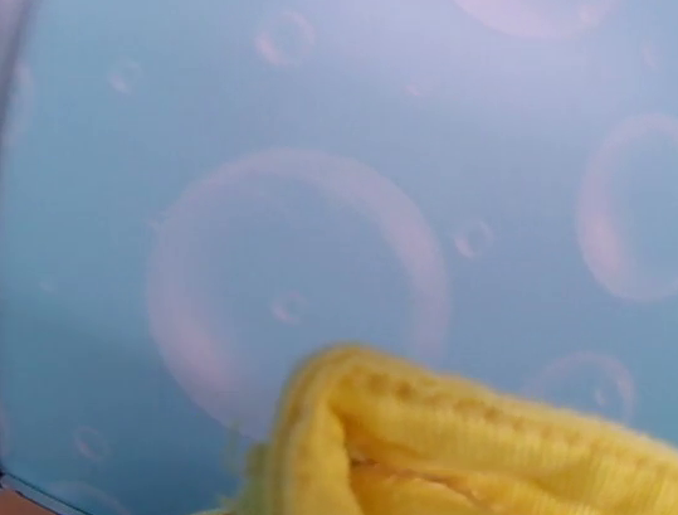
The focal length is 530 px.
(1) How distant is the surface at (542, 37) from the surface at (269, 311)?
Solution: 14.1 in
(2) How far away does the surface at (269, 311) sit from the point where this was shot?
Solution: 19.6 in
(3) depth of the surface at (25, 213)
Solution: 19.4 in
